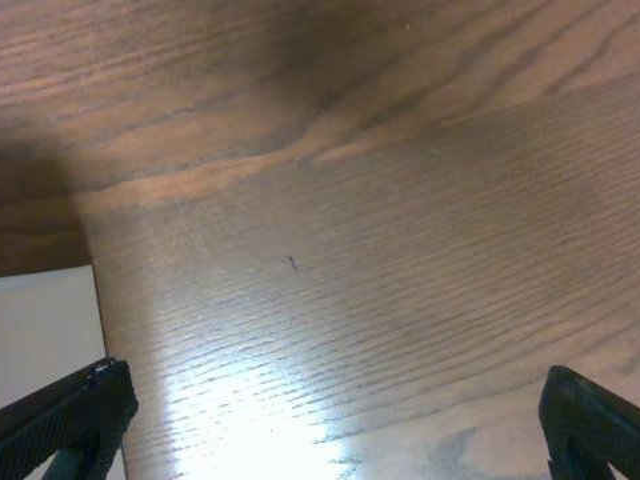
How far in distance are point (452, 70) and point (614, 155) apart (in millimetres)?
112

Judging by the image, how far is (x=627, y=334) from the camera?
262 millimetres

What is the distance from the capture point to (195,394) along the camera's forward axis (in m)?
0.25

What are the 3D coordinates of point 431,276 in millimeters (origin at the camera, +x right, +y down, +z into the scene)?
(66, 22, 256)

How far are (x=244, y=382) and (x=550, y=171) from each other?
0.22 metres

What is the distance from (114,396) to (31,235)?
19.8 centimetres

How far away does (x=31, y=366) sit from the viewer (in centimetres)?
18.4

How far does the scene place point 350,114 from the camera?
0.819 ft

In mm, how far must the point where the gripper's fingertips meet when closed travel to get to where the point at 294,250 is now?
161

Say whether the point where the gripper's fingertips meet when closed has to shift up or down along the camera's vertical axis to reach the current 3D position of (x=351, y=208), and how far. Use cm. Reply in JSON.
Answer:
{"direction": "up", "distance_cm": 5.3}

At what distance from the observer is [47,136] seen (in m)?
0.24

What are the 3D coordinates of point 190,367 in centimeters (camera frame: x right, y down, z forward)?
(-7.5, 7.4, 25.3)

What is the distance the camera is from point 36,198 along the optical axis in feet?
0.80

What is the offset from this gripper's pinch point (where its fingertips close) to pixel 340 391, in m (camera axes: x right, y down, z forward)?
(0.010, 0.056, 0.162)

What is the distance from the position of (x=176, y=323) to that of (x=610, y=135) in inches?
11.10

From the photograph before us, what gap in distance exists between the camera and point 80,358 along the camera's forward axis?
22.4cm

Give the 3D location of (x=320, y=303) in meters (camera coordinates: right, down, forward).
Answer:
(0.001, 0.037, 0.254)

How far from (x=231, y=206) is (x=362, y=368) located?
0.12 meters

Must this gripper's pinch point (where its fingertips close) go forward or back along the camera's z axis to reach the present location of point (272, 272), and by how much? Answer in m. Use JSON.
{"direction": "forward", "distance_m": 0.157}

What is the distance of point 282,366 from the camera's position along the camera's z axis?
25.5 centimetres

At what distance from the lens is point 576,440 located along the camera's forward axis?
0.267 ft

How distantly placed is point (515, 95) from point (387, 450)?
0.23 metres
